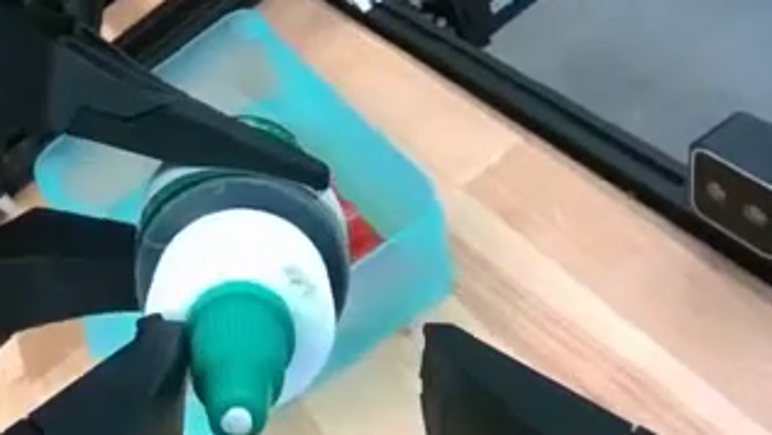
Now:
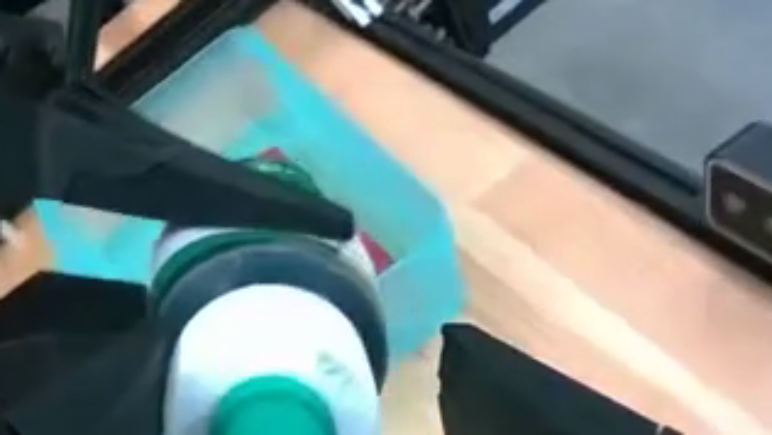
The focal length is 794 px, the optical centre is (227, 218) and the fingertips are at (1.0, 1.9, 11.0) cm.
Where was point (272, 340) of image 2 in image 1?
[244, 254]
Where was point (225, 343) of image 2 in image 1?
[202, 254]
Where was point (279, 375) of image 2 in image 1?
[247, 281]
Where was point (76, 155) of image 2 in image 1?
[83, 92]
